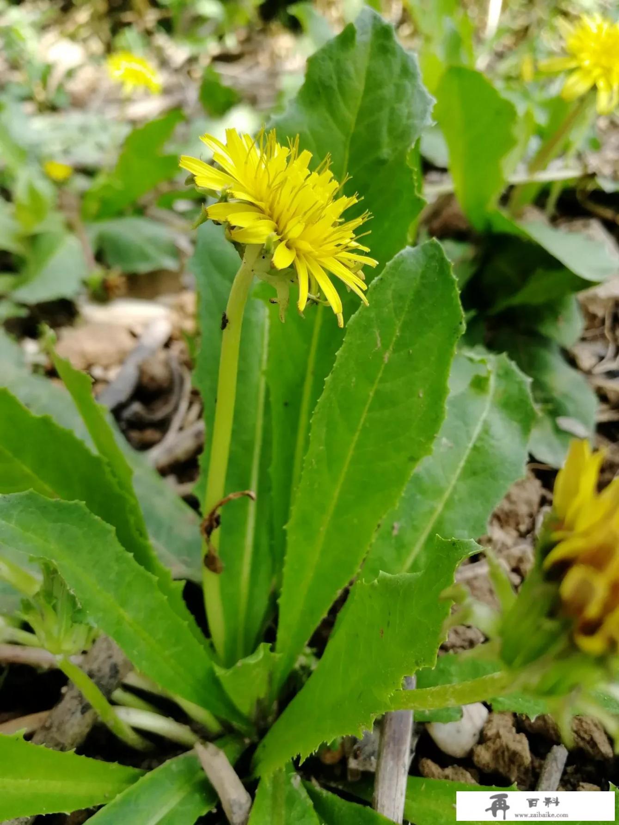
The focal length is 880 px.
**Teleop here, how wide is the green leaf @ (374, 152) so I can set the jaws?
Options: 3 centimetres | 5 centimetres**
3 centimetres

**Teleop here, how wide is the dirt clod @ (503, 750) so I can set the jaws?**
1 centimetre.

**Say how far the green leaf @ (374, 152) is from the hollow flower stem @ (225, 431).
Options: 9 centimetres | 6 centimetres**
6 centimetres

